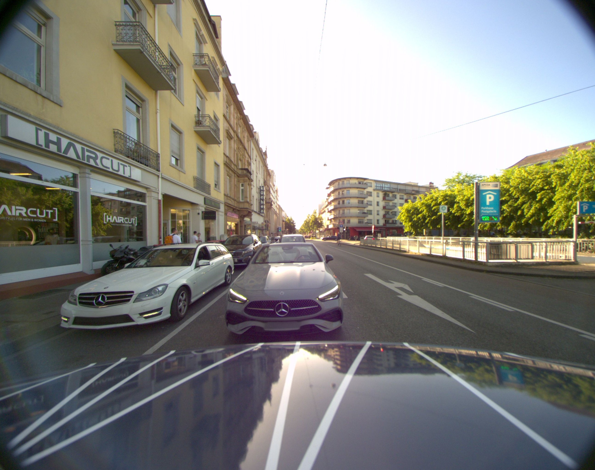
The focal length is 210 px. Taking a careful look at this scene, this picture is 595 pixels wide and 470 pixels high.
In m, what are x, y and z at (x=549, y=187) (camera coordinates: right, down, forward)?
(19.64, -3.88, 16.38)

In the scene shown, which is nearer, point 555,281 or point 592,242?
point 555,281

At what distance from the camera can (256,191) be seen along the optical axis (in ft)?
111

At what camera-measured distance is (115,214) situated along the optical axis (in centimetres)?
1113

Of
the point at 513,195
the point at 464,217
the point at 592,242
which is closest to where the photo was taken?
the point at 592,242

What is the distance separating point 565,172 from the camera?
1539 cm

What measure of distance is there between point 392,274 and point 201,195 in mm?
12911

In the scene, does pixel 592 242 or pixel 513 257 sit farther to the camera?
pixel 592 242

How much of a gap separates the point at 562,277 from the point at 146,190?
16866 millimetres

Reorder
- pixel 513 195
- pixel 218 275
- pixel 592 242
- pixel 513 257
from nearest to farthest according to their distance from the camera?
pixel 218 275, pixel 513 257, pixel 592 242, pixel 513 195

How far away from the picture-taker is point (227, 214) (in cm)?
1963

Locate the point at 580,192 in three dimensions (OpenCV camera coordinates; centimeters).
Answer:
(1736, -274, 1289)

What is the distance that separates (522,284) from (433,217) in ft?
79.1

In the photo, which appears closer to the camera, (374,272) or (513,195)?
(374,272)

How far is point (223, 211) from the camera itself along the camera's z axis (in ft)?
62.1

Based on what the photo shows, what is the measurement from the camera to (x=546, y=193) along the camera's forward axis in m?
16.3

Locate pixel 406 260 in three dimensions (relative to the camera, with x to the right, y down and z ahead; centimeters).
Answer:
(697, 149, 1350)

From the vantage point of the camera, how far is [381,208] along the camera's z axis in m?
65.4

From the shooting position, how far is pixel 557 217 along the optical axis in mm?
15119

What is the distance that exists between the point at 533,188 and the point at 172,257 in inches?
1036

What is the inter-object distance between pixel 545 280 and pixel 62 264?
15.8m

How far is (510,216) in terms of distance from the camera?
19.6 meters

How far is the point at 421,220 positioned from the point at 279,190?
57310 mm
